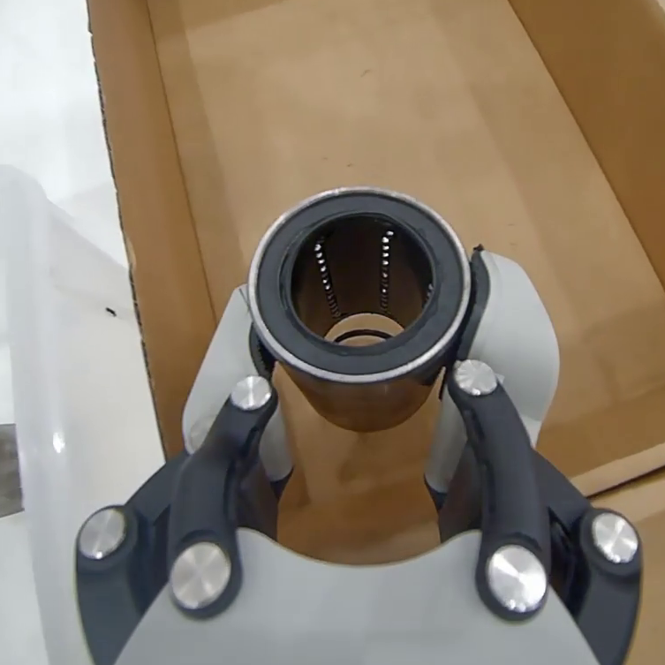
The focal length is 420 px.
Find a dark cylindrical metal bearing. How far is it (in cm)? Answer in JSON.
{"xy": [356, 367], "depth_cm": 9.5}
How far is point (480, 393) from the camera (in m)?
0.085
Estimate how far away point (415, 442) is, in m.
0.175
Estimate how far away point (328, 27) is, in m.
0.232
